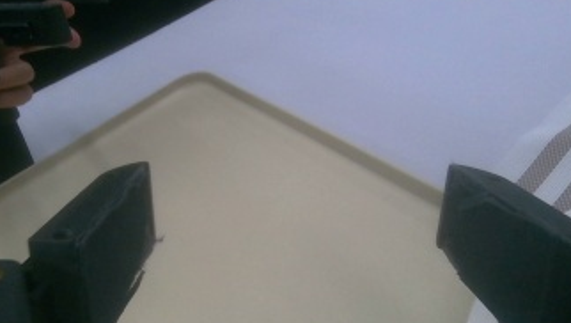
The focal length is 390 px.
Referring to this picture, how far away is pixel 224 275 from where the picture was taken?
0.24m

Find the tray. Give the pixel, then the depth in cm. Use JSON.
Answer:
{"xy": [275, 212], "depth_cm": 26.8}

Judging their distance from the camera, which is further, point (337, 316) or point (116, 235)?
point (337, 316)

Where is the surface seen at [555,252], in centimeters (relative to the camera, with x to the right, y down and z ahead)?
(4.5, 1.5, 6.7)

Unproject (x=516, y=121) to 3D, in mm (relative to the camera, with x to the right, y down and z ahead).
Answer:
(166, -29, 287)

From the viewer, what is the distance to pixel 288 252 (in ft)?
0.80

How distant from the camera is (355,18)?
0.45m

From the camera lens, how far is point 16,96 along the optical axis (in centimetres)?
28.3

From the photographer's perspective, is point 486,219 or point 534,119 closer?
point 486,219

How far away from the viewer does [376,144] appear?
0.984ft

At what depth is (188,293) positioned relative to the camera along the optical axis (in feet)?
0.78

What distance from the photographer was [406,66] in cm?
36.4

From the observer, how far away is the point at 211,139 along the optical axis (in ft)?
1.12

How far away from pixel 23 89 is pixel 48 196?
10.1cm

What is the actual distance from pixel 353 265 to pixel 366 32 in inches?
11.19

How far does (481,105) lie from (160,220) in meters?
0.26

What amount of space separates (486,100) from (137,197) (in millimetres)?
300

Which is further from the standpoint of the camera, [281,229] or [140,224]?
[281,229]
